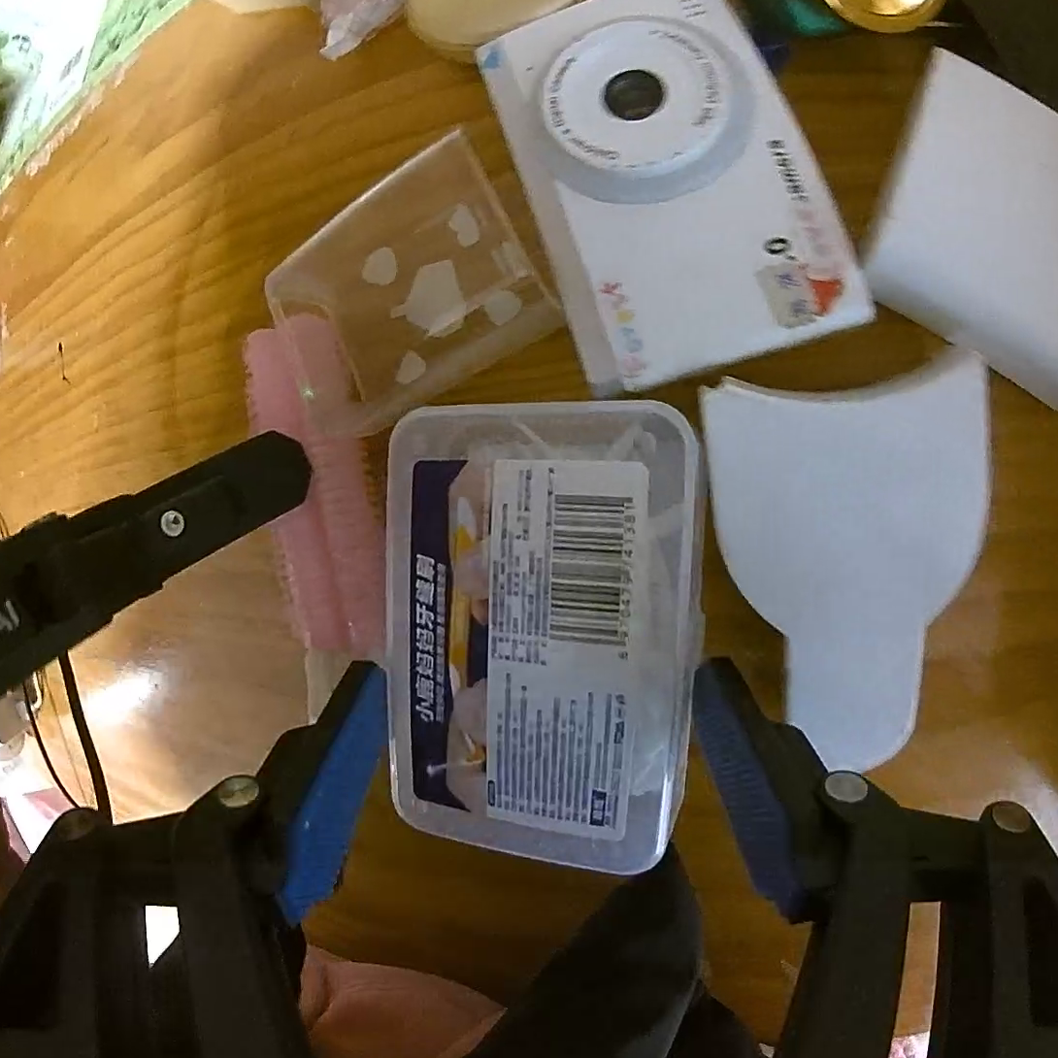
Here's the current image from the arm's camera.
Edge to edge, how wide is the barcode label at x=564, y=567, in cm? Approx. 2.6 cm.
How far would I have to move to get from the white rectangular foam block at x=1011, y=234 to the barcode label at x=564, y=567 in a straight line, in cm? Approx. 10.0 cm.
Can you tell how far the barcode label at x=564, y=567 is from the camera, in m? Approx. 0.102 m.
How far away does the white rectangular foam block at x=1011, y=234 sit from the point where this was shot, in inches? Approx. 2.8 in.
